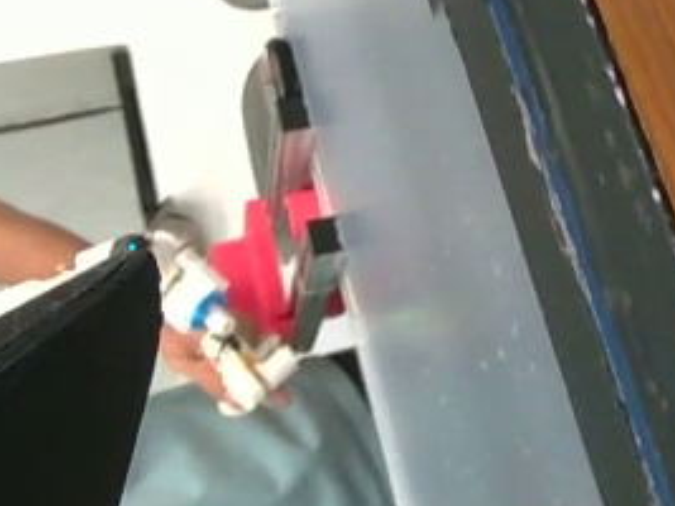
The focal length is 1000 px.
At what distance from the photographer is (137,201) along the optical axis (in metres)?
2.51

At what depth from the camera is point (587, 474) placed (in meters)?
0.37

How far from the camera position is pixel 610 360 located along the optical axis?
32.4 centimetres

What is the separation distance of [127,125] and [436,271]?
7.152 feet

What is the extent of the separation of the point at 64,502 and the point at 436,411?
48.5cm

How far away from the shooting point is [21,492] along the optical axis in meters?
0.11

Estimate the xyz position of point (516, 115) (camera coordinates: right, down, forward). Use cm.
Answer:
(6.6, -5.1, 35.9)

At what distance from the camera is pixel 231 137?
2479 mm

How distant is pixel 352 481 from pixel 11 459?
0.97 meters

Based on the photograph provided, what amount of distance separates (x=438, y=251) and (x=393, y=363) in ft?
0.63

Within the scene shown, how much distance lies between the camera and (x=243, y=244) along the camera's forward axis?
3.559 ft

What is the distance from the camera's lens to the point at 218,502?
1.03 metres

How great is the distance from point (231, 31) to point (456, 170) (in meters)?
2.14

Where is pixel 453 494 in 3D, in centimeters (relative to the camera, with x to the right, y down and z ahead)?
(6.9, 13.9, 59.1)

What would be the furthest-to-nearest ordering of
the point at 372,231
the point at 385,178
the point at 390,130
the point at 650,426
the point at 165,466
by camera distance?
the point at 165,466 > the point at 372,231 > the point at 385,178 > the point at 390,130 > the point at 650,426

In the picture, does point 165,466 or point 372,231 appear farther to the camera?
point 165,466

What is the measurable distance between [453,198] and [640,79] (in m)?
0.19

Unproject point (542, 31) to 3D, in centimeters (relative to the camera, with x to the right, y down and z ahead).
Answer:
(6.9, -7.5, 32.7)

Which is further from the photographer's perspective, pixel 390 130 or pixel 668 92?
pixel 390 130

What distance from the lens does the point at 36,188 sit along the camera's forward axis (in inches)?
99.76

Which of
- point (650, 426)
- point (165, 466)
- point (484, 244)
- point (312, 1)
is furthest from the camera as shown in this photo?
point (165, 466)

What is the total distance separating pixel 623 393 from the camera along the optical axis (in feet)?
1.05

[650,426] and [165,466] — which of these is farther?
[165,466]
